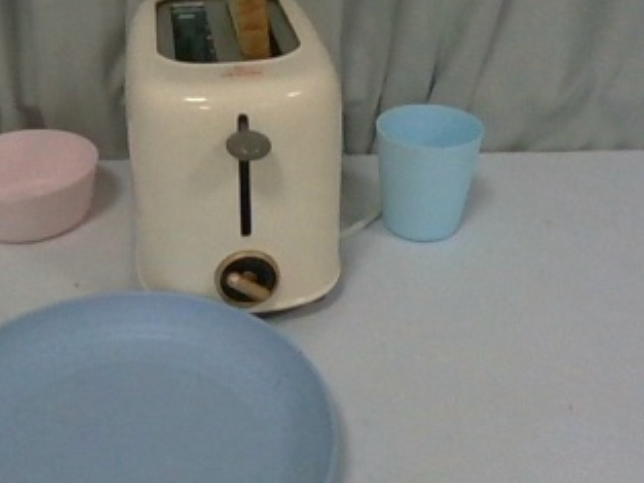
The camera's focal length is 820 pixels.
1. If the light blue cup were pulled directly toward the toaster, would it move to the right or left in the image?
left
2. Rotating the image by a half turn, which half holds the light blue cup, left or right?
left
